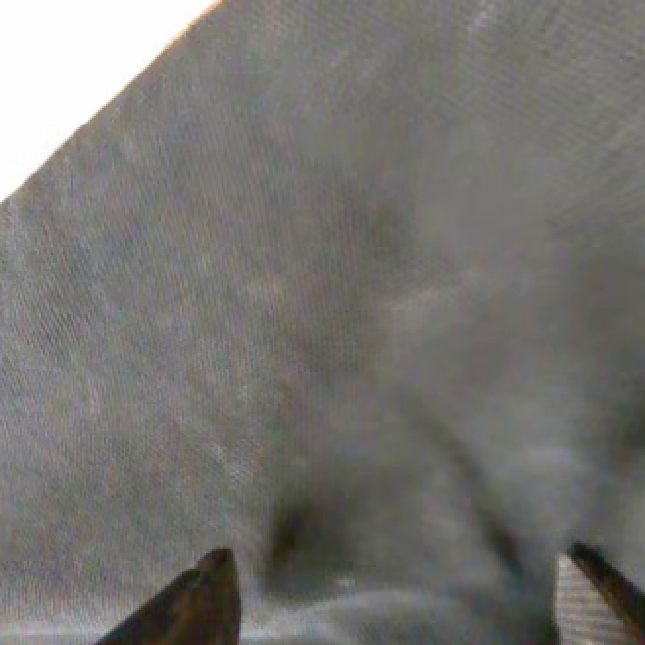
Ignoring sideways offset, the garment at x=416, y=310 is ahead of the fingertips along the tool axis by 2.2 cm.
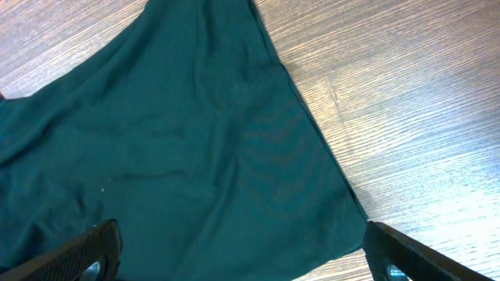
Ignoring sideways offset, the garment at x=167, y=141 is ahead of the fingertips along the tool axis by 22.0 cm.
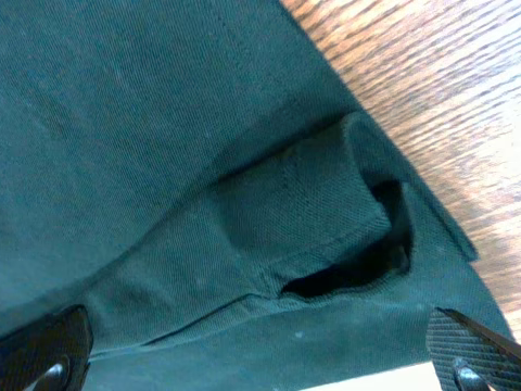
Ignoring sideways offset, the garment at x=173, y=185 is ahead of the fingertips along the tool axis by 5.4 cm.
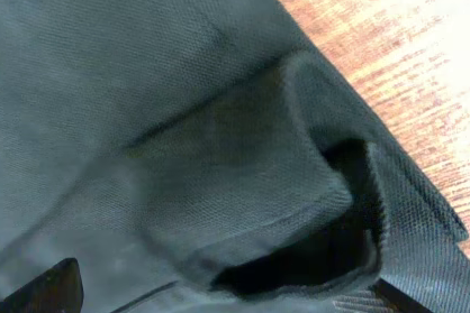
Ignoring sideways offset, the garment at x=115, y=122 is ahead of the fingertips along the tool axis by 2.8 cm.
